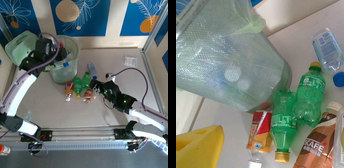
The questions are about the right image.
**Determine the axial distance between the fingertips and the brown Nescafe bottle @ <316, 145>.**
Around 3.6 in to go.

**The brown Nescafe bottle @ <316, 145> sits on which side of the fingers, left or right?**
Right!

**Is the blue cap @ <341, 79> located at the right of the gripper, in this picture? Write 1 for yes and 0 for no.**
1

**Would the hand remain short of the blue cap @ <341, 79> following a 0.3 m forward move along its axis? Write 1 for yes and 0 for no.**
0

